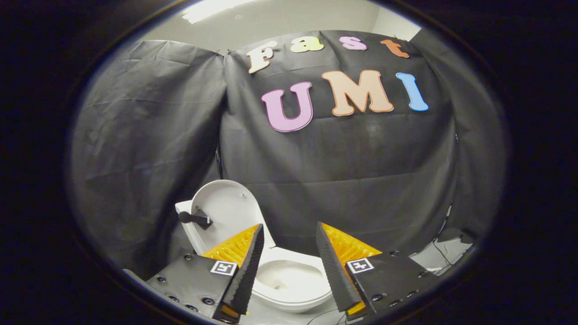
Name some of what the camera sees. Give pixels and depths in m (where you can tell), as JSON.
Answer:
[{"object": "white toilet", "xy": [293, 282]}, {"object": "small black handle", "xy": [194, 219], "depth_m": 0.391}]

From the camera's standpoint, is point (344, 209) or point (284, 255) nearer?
point (284, 255)

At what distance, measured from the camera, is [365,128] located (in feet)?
2.142

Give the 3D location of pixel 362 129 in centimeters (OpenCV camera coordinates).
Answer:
(36.4, -18.9, 65.8)

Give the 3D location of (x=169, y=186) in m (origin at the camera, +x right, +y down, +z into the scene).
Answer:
(-0.602, 0.132, 0.560)

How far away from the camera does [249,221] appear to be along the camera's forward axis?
62.7 centimetres

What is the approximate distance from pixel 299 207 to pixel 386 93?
0.879 meters

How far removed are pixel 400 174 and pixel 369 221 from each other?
0.349m

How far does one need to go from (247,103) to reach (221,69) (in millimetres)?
460

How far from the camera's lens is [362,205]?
0.698 meters

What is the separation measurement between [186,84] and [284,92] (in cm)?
63.3

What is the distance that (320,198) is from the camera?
0.759 m

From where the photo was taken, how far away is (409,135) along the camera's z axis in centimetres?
58.4

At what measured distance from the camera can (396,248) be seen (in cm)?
61.4

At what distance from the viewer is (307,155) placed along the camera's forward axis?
2.504ft

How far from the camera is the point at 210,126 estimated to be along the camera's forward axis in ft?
2.575

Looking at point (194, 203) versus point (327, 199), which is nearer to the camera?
point (194, 203)

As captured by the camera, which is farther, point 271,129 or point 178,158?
point 271,129
